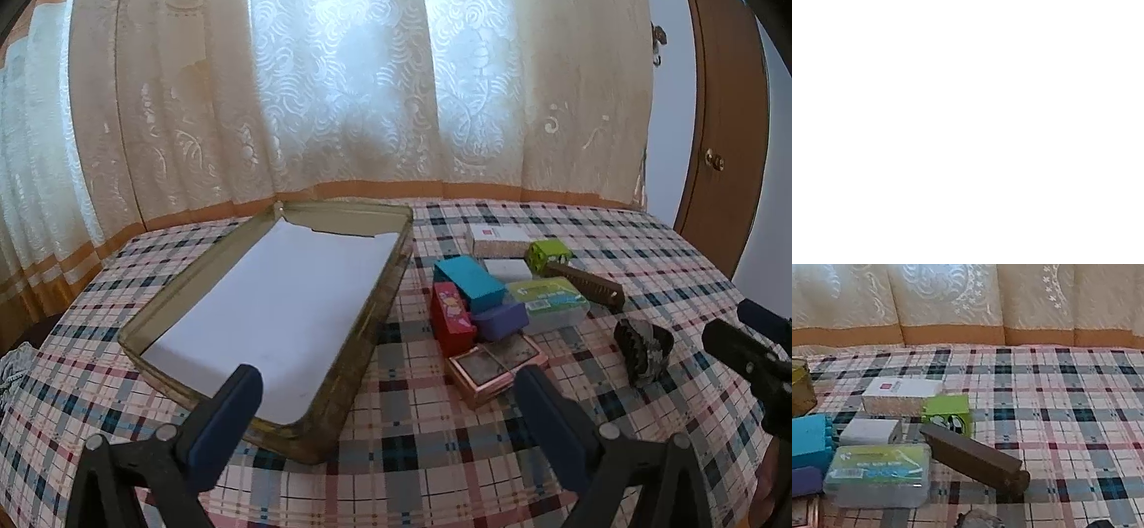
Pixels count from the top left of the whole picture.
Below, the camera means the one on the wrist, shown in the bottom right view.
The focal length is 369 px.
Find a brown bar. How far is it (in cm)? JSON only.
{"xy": [974, 462], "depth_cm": 27.7}
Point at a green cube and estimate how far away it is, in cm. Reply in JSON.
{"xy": [951, 414], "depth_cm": 31.9}
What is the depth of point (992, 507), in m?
0.26
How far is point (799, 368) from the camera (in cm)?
38.5
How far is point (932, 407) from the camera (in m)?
0.33
